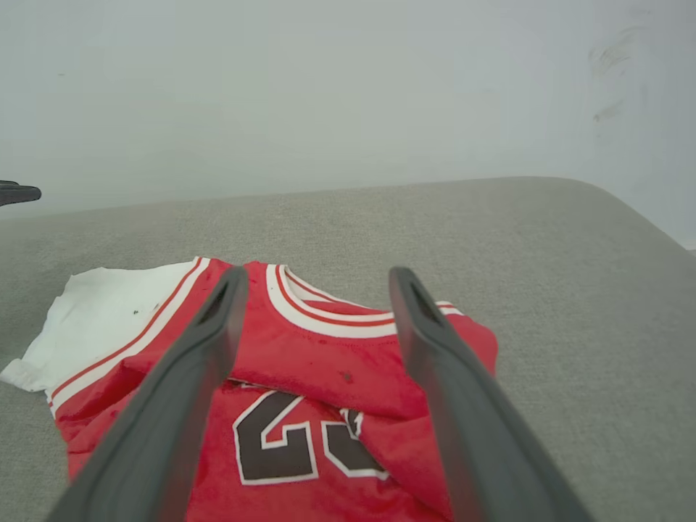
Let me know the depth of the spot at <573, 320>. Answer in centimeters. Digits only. 27.6
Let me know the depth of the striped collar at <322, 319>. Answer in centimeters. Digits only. 24.0
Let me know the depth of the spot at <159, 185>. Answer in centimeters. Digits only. 60.6
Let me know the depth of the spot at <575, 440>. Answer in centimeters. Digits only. 21.0
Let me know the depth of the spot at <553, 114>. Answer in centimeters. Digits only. 57.8
